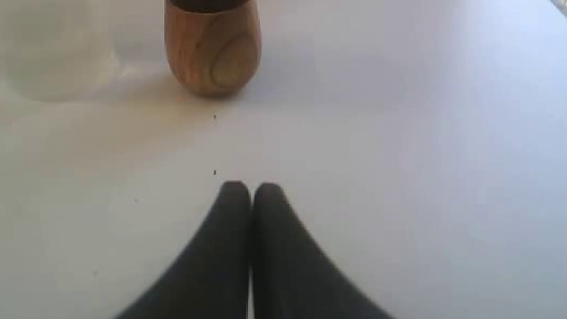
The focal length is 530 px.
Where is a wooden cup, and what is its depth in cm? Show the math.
Location: (212, 34)
Opposite edges: (164, 36), (260, 36)
Size in the image = 260 − 164 = 96 px
Physical size ≈ 7.9 cm
Depth = focal length × physical size ÷ size in the image = 530 × 7.9 ÷ 96 = 43.6 cm
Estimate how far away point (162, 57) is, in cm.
51.6
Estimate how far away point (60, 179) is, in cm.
38.5
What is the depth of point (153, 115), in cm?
44.4
